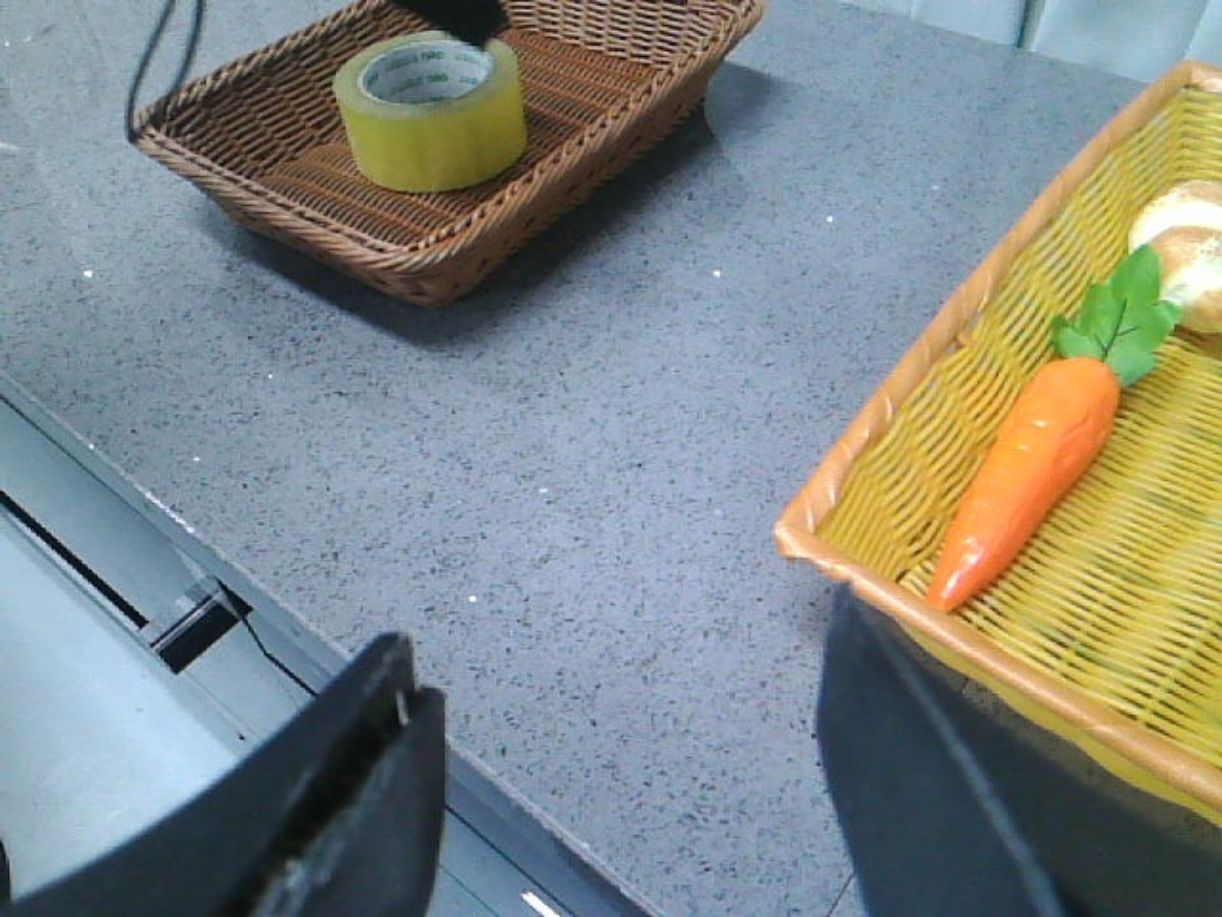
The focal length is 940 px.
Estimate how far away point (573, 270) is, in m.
0.54
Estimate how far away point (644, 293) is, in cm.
52.1
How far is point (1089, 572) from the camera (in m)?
0.38
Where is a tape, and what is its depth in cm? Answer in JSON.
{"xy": [430, 109], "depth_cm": 53.2}
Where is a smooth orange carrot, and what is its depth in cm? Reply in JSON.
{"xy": [1032, 467], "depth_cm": 37.9}
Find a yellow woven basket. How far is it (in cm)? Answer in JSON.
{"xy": [900, 478], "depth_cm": 37.0}
